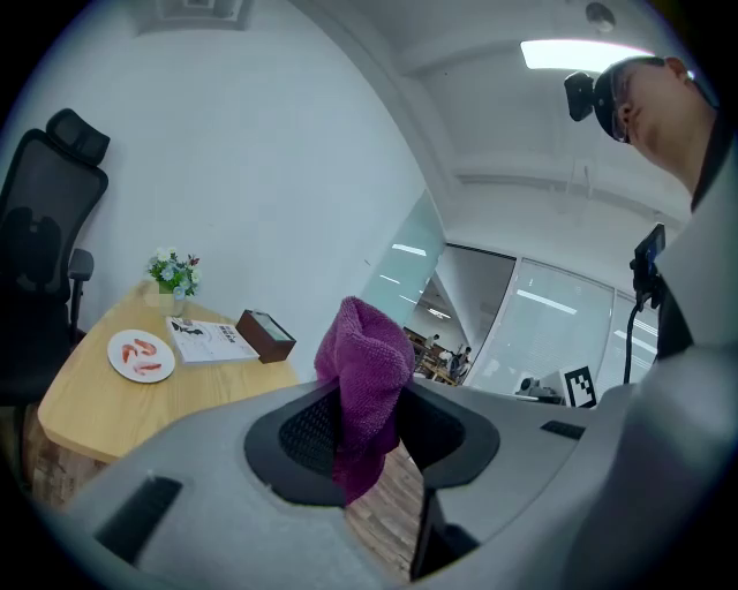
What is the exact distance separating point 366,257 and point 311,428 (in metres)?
1.381

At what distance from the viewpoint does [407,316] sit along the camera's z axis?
79.52 inches

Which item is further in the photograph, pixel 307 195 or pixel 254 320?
pixel 307 195

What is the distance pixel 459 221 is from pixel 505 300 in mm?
1230

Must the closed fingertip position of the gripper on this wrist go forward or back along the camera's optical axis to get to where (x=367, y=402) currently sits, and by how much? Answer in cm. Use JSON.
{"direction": "back", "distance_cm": 3.4}

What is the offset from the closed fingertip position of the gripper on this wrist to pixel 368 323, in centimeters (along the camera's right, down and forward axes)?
(-0.8, -3.6, -0.9)

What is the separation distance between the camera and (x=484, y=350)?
1454 mm

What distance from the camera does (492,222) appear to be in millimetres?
1878

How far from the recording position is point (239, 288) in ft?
2.829

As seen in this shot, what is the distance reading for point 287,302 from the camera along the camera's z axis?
108.5cm

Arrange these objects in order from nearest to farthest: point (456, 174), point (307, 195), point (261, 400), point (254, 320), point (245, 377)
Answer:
point (261, 400) < point (245, 377) < point (254, 320) < point (307, 195) < point (456, 174)

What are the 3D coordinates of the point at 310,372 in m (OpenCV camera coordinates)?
(-0.485, 0.658, 1.338)

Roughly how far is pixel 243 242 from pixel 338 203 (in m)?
0.649

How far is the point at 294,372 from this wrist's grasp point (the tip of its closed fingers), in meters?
0.614

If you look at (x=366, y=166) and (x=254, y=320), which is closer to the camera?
(x=254, y=320)

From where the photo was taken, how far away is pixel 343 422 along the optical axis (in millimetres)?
78

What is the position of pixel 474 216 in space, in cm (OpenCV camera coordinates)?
(142.8, -105.8, 205.2)

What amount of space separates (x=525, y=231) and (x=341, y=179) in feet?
6.975

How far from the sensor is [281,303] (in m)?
1.062

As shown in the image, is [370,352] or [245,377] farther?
[245,377]

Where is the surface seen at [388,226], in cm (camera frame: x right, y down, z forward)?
(16.2, -58.2, 144.6)

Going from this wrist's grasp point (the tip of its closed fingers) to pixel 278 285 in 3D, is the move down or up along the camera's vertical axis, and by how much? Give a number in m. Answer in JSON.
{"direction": "up", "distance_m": 0.106}

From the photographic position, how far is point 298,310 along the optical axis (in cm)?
115.0

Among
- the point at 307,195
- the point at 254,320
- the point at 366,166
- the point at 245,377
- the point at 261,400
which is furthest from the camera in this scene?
the point at 366,166

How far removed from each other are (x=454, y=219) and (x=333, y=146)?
188.9 cm

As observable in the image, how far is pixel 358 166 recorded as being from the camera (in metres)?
1.093

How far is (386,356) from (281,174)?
1.142 metres
